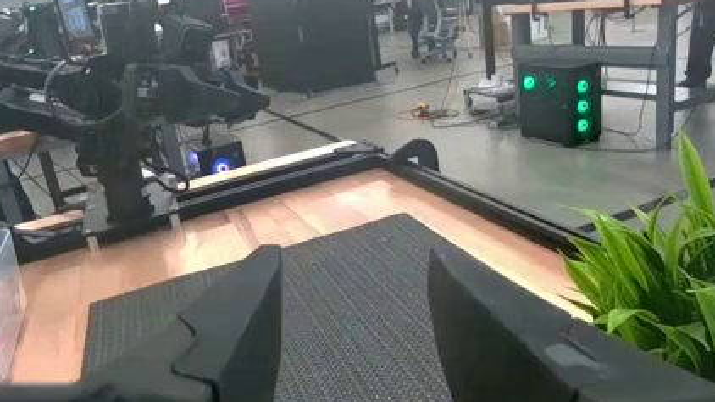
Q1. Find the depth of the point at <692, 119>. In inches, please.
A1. 142.0 inches.

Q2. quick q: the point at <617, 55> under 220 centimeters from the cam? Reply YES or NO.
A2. NO.

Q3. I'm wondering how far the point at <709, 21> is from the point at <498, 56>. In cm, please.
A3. 167.2 centimeters.

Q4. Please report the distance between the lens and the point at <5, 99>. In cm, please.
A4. 69.3 centimeters.

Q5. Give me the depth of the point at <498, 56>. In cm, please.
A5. 487.7 centimeters.

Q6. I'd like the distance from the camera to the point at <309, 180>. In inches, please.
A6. 31.6 inches.

